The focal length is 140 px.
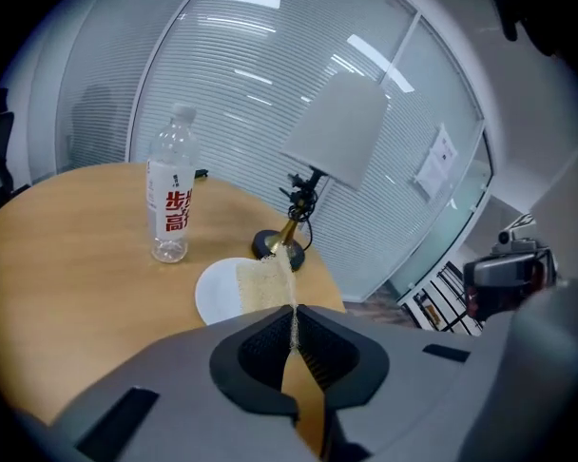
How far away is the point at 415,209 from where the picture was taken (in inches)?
34.82

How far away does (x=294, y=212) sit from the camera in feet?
0.959

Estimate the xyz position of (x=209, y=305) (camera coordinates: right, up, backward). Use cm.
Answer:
(-11.1, -10.4, -17.3)

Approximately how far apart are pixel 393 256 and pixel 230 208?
132.1cm

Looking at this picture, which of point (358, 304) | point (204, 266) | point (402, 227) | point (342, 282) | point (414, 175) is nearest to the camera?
point (204, 266)

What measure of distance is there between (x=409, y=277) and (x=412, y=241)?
41.26 inches

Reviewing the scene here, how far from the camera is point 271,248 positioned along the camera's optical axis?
1.028 ft

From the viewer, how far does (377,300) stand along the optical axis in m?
1.537

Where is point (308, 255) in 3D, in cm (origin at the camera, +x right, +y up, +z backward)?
(5.6, -7.0, -40.7)

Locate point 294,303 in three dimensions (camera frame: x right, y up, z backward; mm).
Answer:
(4, -60, -111)

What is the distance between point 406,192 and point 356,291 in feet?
3.195

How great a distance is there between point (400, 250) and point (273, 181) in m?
1.208

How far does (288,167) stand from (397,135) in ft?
2.200

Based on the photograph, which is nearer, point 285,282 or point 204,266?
point 285,282

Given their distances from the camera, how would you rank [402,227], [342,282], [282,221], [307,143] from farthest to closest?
[342,282], [402,227], [282,221], [307,143]

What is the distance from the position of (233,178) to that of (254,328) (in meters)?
0.736

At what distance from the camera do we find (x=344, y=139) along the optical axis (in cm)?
17.1

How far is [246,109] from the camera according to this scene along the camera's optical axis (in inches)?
20.68

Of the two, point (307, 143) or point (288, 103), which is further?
point (288, 103)

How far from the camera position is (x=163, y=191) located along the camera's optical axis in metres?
0.139

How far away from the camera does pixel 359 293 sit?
128.1cm

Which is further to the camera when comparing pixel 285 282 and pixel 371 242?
pixel 371 242

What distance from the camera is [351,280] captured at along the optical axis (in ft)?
3.817
